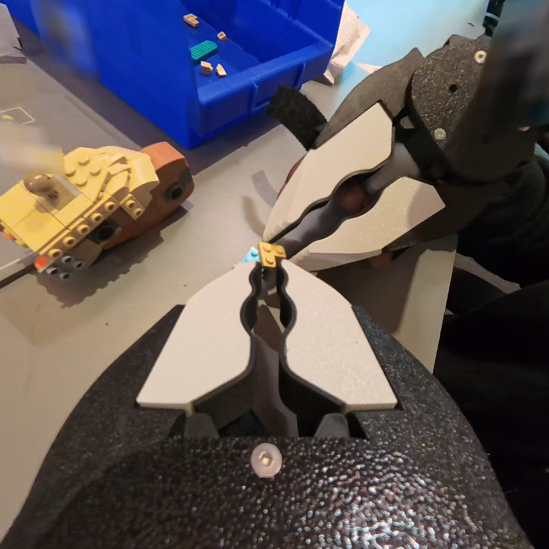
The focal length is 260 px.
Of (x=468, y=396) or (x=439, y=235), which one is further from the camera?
(x=468, y=396)

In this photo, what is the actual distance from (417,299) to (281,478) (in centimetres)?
20.9

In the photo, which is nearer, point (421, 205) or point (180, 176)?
point (421, 205)

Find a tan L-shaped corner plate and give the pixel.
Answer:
(272, 254)

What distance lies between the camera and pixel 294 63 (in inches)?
9.50

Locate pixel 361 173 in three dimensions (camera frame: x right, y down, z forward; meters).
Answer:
(0.046, -0.053, 0.139)

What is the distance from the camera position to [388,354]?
75 mm

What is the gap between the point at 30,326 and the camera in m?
0.133

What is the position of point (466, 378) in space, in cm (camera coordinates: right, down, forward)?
(14.6, 7.9, 19.5)

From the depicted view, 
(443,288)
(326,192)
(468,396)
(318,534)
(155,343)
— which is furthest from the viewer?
(443,288)

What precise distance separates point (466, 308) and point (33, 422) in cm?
46.2

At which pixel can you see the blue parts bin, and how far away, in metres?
(228, 44), 0.326 metres

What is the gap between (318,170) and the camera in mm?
139

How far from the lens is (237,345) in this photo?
3.04 inches

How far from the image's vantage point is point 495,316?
222mm

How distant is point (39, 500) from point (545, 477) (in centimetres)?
22.1

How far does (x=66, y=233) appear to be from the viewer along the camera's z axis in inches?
4.58

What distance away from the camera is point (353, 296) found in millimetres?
201

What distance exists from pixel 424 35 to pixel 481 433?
1.030 meters
